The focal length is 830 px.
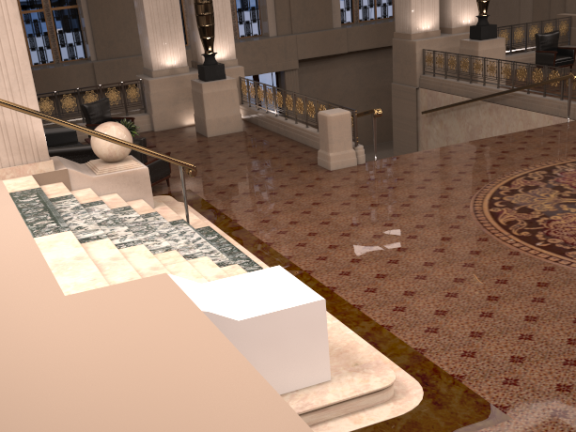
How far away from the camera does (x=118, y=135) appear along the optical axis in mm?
10123

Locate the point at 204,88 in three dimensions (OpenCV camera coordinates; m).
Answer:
(-1.50, -2.25, 15.31)

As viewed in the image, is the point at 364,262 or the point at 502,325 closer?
the point at 502,325

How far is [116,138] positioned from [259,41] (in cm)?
1518

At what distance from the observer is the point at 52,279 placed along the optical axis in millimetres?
6286

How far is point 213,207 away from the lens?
11213 millimetres

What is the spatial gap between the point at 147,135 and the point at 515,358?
1099cm

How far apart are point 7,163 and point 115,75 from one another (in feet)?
44.2

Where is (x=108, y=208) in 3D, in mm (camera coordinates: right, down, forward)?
(-1928, -69, 8975)

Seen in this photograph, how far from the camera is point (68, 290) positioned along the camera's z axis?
604 cm

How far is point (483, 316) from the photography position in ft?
23.8

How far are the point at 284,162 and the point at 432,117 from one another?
20.1 ft

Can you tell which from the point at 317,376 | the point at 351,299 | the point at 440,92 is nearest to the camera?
the point at 317,376

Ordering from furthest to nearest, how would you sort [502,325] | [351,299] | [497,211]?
[497,211] → [351,299] → [502,325]

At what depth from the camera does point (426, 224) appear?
9.77 meters

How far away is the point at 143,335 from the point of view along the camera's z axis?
517cm

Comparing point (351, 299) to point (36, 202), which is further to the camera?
point (36, 202)

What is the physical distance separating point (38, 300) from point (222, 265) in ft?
8.38

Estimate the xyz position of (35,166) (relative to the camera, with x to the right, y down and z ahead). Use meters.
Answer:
(-2.89, -0.55, 9.62)

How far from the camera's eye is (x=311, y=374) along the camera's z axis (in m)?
6.00

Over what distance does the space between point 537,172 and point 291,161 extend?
3.79 meters

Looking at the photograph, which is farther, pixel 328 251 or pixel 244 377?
pixel 328 251

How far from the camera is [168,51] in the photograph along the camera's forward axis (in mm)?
16518
